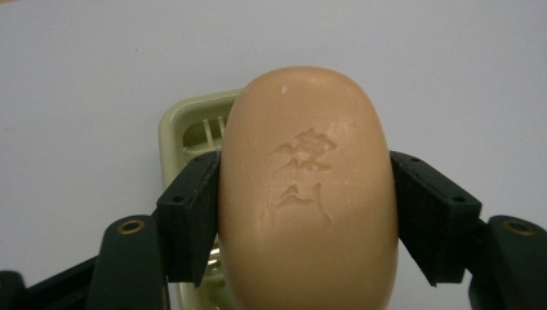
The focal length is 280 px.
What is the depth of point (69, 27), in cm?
22.4
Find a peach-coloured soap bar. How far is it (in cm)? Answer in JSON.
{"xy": [308, 209], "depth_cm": 7.4}
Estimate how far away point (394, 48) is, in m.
0.230
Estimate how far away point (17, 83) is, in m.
0.197
